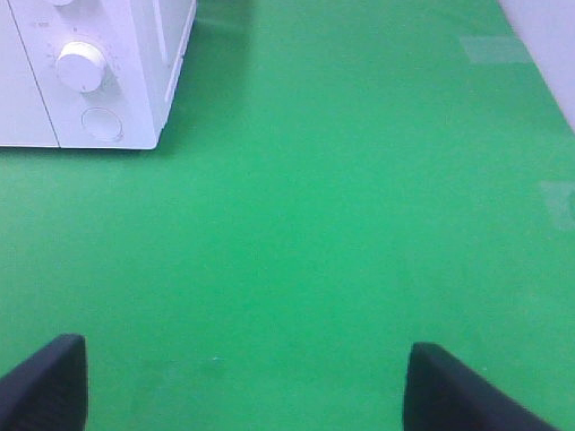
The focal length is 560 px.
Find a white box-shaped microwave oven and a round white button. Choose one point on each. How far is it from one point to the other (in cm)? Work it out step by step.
White box-shaped microwave oven: at (45, 63), depth ≈ 45.6 cm
Round white button: at (82, 63), depth ≈ 43.9 cm
Offset across the image ≈ 3.4 cm
Depth offset = 45.6 − 43.9 = 1.7 cm
Total distance = √(offset across the image² + depth offset²) = √(3.4² + 1.7²) = 3.8 cm
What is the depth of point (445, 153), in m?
0.54
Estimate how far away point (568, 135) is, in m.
0.55
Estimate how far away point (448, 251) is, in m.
0.46
